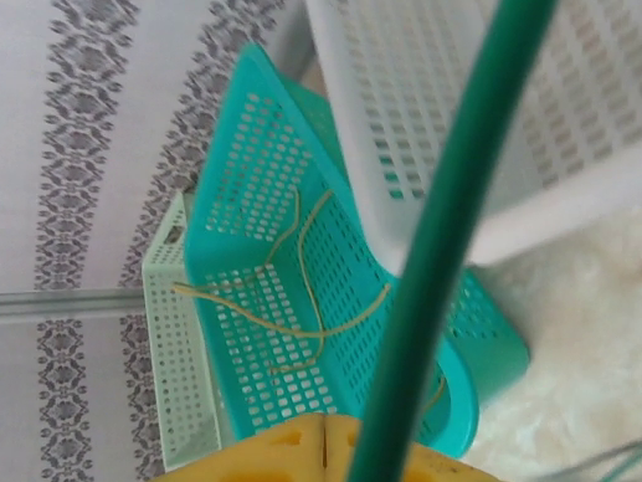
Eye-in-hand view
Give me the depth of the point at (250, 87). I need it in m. 0.424 m
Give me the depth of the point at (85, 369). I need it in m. 0.824 m
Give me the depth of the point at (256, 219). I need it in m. 0.531 m
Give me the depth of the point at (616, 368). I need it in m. 0.254 m
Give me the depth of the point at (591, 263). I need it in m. 0.266 m
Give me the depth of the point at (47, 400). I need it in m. 0.774 m
